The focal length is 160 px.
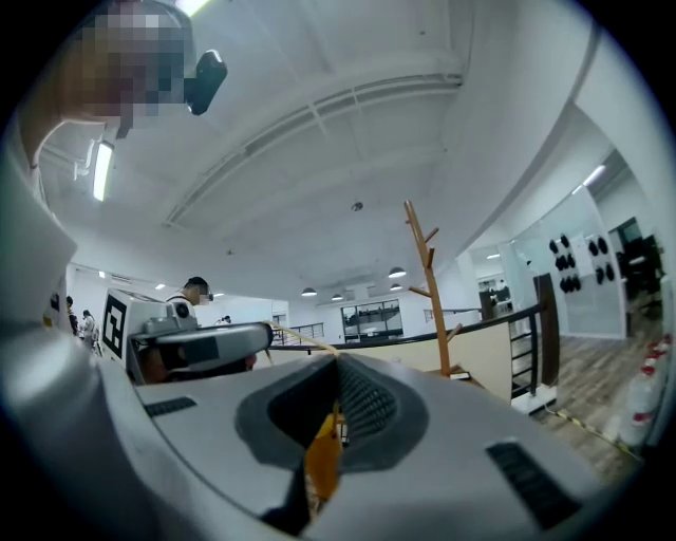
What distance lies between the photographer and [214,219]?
115.12 inches

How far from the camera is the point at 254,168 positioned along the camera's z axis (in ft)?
6.915

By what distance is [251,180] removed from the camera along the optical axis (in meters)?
2.301

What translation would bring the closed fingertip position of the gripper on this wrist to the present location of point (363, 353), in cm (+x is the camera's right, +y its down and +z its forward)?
(21.7, 64.7, 118.3)

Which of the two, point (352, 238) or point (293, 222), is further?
point (352, 238)

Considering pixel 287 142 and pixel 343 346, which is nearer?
pixel 343 346

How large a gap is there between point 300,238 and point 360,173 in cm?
228.0

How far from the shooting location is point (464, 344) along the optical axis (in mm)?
1041

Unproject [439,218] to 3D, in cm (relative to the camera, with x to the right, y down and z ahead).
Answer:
(223.8, -121.3, 313.0)

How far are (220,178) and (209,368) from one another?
2.899 metres

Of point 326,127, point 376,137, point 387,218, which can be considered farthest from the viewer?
point 387,218

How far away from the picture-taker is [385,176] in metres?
2.633

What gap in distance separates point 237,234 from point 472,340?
4.704 meters

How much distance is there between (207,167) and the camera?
63.85 inches

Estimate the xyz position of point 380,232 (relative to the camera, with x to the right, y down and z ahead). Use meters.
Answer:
(1.148, -1.102, 4.311)

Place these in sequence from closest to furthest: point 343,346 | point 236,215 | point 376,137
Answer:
1. point 343,346
2. point 376,137
3. point 236,215

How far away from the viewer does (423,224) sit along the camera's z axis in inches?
161.53

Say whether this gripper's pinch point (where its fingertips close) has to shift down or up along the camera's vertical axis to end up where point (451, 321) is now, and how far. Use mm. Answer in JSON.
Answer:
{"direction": "down", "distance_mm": 796}

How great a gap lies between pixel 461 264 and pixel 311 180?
3683 mm

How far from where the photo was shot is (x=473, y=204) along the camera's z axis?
1.801 meters

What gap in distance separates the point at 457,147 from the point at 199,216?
4866mm

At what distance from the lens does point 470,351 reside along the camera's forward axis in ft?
3.310

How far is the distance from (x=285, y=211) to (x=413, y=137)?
107.55 inches

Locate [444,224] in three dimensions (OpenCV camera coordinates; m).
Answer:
(2.245, -1.032, 3.006)

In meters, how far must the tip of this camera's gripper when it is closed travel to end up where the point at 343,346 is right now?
1.393

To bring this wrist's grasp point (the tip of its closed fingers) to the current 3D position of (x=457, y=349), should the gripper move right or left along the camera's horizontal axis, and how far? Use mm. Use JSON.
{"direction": "right", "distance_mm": 966}

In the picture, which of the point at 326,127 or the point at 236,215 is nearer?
the point at 326,127
